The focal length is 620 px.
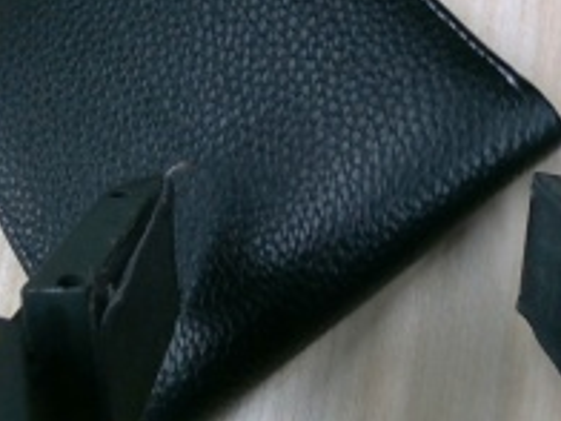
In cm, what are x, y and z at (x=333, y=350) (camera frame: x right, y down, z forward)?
(1.1, 2.8, 12.7)

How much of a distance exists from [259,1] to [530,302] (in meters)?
0.078

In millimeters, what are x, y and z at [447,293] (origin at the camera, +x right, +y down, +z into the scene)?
(33, 16, 121)

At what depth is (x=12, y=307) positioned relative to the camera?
15.0cm

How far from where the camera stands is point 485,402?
11.7cm

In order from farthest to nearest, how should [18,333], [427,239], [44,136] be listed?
1. [44,136]
2. [427,239]
3. [18,333]

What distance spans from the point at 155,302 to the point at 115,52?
0.222ft

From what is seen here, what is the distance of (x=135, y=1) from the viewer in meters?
0.134

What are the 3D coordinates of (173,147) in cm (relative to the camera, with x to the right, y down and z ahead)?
(-2.2, -1.3, 12.8)

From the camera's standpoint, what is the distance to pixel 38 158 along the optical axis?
138 millimetres

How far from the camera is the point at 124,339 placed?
77mm

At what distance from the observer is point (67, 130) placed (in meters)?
0.136

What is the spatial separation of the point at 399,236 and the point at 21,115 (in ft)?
0.288

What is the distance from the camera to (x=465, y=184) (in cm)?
11.3

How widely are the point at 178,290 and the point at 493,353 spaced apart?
60mm

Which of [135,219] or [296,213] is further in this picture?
[296,213]

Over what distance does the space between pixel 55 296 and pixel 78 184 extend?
0.229ft

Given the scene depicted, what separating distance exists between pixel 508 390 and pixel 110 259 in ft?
0.261

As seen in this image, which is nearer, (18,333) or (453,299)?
(18,333)

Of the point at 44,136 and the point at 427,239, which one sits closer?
the point at 427,239

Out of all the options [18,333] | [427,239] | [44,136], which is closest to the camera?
[18,333]

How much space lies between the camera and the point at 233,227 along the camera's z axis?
0.123m

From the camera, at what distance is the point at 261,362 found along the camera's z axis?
0.398 feet
